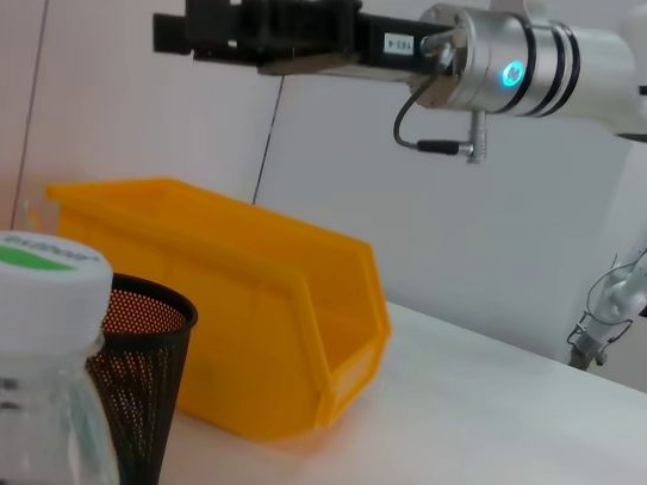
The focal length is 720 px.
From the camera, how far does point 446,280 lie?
0.844m

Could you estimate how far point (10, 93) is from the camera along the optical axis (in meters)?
0.502

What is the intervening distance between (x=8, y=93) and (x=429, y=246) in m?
0.494

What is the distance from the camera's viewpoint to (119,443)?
31.8 cm

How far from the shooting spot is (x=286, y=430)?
433 millimetres

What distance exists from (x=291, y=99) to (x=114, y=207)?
47.1 centimetres

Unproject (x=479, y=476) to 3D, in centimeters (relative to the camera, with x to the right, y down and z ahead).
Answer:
(10.4, 15.5, 48.1)

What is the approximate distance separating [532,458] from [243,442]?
221 mm

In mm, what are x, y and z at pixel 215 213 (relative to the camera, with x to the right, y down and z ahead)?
(-84, -22, 566)

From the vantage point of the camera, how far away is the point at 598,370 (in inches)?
94.77

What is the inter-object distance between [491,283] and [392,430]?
354mm

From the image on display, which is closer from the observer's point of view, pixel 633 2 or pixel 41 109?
pixel 41 109

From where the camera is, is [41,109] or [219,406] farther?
[41,109]

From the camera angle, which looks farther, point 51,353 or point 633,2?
point 633,2

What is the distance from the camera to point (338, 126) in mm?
869

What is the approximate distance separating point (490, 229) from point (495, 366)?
0.584 feet

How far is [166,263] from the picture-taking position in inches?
17.31

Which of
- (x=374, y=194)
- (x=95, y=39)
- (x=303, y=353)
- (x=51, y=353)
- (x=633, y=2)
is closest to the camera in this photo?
(x=51, y=353)

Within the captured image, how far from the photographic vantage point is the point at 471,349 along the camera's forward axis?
29.07 inches

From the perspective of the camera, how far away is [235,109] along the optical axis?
2.621 feet

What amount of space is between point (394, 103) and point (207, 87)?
0.742 ft

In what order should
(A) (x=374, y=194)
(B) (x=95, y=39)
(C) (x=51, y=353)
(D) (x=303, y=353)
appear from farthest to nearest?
(A) (x=374, y=194) → (B) (x=95, y=39) → (D) (x=303, y=353) → (C) (x=51, y=353)

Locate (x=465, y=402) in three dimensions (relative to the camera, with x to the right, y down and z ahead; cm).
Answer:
(11.8, 13.3, 60.1)
